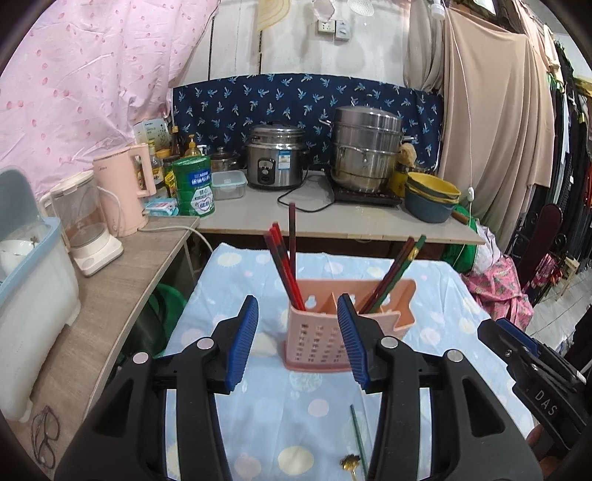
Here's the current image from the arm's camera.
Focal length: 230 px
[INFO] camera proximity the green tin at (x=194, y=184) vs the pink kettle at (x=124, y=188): The pink kettle
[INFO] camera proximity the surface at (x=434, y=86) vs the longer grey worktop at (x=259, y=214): The longer grey worktop at (x=259, y=214)
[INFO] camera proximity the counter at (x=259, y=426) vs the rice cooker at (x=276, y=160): The counter
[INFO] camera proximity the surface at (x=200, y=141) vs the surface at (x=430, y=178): The surface at (x=430, y=178)
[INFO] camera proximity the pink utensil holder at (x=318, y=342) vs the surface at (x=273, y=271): The pink utensil holder at (x=318, y=342)
